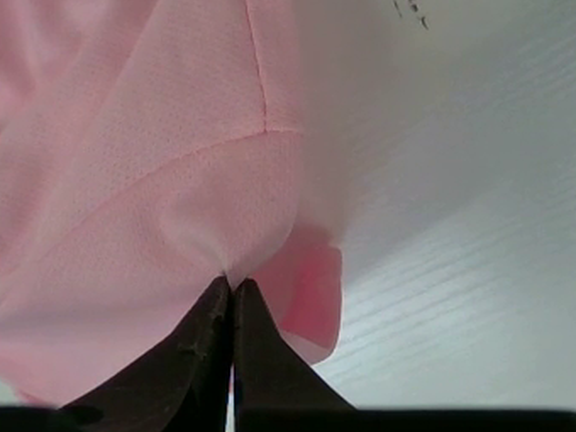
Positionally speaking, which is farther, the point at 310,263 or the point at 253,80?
the point at 310,263

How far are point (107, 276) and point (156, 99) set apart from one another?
0.053 metres

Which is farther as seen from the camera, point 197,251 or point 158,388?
point 197,251

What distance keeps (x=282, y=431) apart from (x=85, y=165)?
0.542 feet

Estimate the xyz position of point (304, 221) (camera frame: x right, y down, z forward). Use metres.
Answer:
(0.005, 0.002, 0.215)

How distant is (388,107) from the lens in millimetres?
198

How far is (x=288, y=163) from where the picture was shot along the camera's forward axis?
0.576 ft

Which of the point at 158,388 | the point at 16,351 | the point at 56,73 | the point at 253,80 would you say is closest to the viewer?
the point at 158,388

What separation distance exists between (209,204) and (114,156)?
0.031m

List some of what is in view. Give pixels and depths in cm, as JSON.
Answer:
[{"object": "pink shirt", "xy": [44, 112], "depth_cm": 19.5}]

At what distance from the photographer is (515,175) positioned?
19.9cm

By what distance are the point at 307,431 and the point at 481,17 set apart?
173 mm

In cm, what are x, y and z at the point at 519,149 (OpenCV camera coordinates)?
(6.7, -1.9, 19.6)

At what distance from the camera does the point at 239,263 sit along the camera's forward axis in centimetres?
17.6

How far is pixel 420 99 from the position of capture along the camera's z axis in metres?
0.196

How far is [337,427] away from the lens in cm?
3.4

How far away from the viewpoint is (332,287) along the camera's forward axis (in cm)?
21.6

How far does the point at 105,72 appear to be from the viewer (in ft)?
0.611
